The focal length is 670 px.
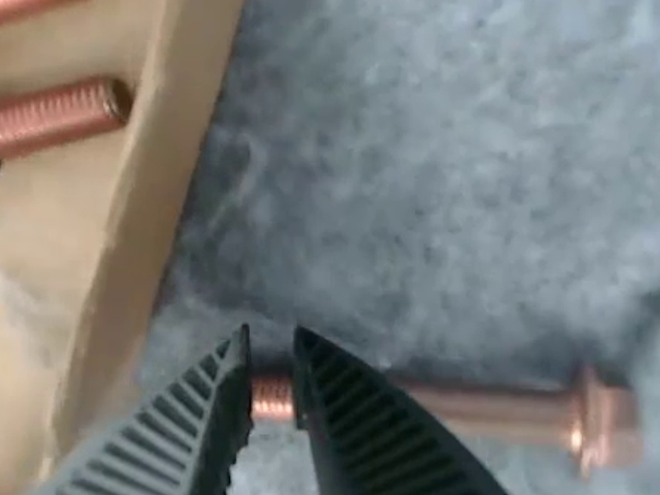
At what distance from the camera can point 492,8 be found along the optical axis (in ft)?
0.378

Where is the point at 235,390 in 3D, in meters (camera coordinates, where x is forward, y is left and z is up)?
(0.117, 0.017, -0.025)

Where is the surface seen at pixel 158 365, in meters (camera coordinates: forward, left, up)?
(0.142, 0.037, -0.026)

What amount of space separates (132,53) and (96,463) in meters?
0.079

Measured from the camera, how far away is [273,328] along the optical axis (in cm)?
13.5

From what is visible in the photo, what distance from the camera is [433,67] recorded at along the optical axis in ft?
0.389

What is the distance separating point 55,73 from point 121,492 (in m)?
0.088

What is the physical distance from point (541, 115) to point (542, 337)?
41 millimetres

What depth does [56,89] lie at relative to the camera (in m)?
0.128

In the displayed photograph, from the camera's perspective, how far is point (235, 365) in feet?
0.386

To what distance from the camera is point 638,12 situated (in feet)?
0.367

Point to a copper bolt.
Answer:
(468, 410)

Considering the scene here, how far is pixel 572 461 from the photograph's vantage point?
129 millimetres

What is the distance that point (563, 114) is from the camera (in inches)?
4.60
